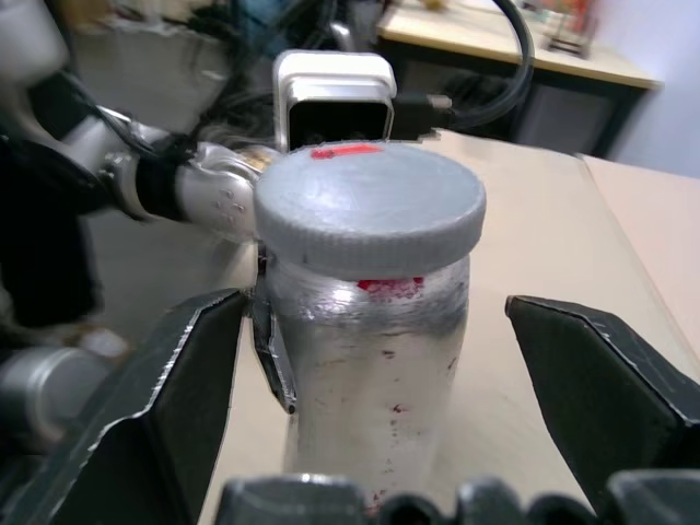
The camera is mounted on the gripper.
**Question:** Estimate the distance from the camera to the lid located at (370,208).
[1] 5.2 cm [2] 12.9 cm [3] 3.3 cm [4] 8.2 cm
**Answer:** [4] 8.2 cm

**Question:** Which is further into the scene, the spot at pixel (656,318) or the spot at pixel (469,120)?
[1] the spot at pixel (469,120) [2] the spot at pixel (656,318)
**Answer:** [2] the spot at pixel (656,318)

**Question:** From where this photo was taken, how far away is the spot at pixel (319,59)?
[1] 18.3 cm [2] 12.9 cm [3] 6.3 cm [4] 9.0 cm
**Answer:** [1] 18.3 cm

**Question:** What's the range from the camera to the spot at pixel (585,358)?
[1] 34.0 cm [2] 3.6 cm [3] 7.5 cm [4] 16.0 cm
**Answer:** [3] 7.5 cm

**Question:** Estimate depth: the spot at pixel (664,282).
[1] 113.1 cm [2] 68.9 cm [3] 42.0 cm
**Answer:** [3] 42.0 cm

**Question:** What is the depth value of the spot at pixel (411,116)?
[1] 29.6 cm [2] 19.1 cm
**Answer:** [2] 19.1 cm

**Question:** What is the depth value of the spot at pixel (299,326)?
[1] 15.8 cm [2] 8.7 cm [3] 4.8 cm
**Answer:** [2] 8.7 cm

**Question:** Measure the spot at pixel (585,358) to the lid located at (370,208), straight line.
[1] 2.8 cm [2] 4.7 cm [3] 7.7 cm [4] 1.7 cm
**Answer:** [2] 4.7 cm

